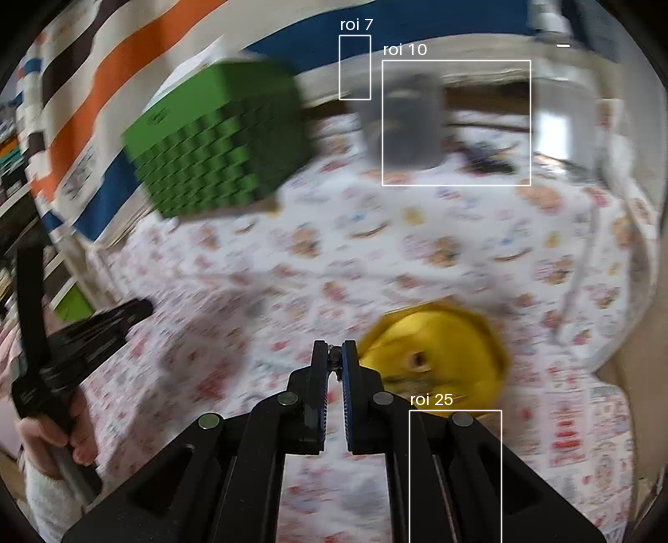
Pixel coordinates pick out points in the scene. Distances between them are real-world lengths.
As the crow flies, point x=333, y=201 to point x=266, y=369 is 17.3 cm.
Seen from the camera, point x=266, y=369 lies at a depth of 24.1 cm.
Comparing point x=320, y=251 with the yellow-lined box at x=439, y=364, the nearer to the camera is the yellow-lined box at x=439, y=364.
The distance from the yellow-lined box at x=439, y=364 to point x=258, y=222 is 21.8 cm.
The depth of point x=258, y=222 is 25.3 cm.
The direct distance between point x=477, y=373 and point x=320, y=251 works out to 18.1 cm.
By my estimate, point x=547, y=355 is 18.1 cm from the camera.
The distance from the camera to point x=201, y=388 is 23.2 cm.
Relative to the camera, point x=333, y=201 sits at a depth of 21.7 cm.
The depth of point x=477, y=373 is 16.3 cm.
